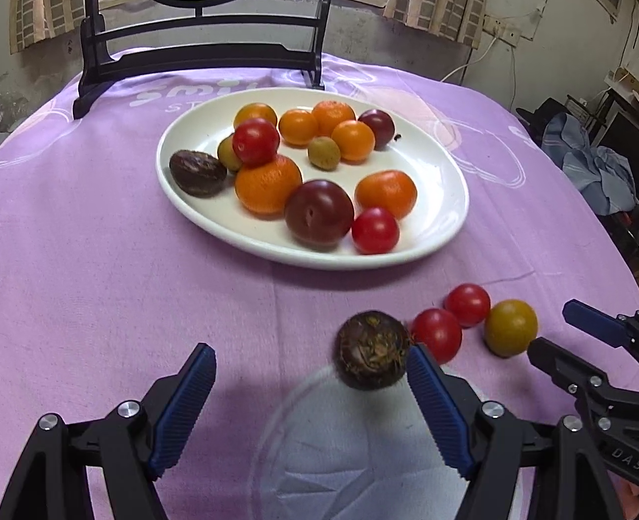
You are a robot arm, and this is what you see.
What distance separates point (549, 350) from the camera?
12.5 centimeters.
Could you check which is nearer to the camera, point (449, 381) or point (208, 226)?
Point (449, 381) is nearer.
Is point (76, 357) more than 30 centimeters from where the picture was taken?
Nope
Say how far point (208, 226) is from point (408, 425).
Straight line: 15.0 centimeters.
